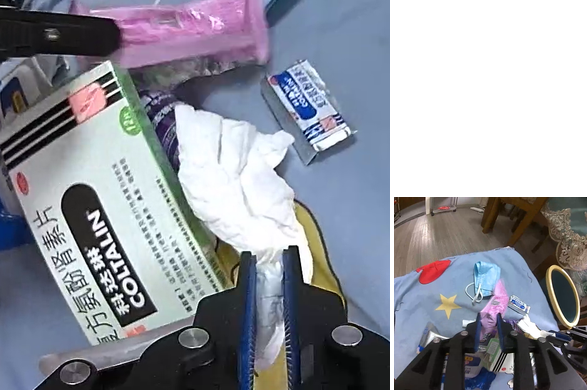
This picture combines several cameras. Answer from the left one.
In this photo, of the spot at (365, 5) and the crumpled white tissue at (237, 168), the more distant one is the spot at (365, 5).
Of the spot at (53, 62) and the pink wrapper at (196, 30), the more distant from the viewpoint is the spot at (53, 62).
From where the picture was taken, the spot at (23, 19) is about 12.4 cm away.
distance from the pink wrapper at (196, 30) to the crumpled white tissue at (237, 168) is roughly 7.9 cm
Seen from the camera, the spot at (191, 149) lies at a depth of 15.6 cm.
As the crow flies, the spot at (191, 149) to the spot at (215, 221) is 3.3 cm.
The distance between the lens and the spot at (93, 347) is 16.1 cm.
The direct distance between the spot at (365, 5) and the spot at (93, 347) works out to 23.7 cm.
